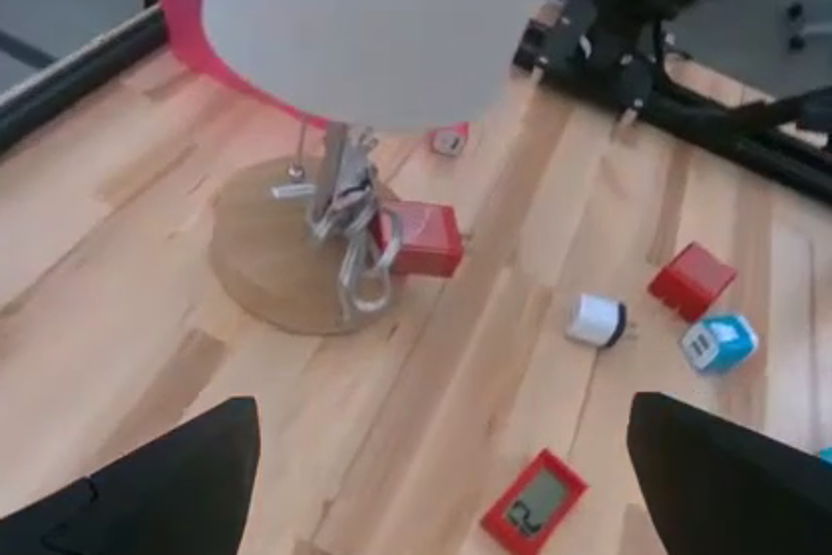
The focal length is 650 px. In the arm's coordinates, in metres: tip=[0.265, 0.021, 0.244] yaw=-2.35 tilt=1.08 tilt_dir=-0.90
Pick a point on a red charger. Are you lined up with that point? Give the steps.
Red charger: pixel (432, 251)
Going straight down, the gripper lands: below the picture
Gap right in the picture: about 0.055 m
Gap up in the picture: about 0.249 m
Picture right, in the arm's axes = (cos(yaw), sin(yaw)) = (cos(-2.35), sin(-2.35)) = (-0.703, -0.711)
Picture up, in the arm's axes = (-sin(yaw), cos(yaw)) = (0.711, -0.703)
Move = gap right * picture right + gap up * picture up = 0.055 * (-0.703, -0.711) + 0.249 * (0.711, -0.703) = (0.138, -0.214) m
Target = tip + move = (0.265, 0.021) + (0.138, -0.214) = (0.403, -0.193) m
Length of the move = sqrt(0.138^2 + (-0.214)^2) = 0.255 m
Lined up (within 0.02 m)? 0.255 >= 0.02, so no
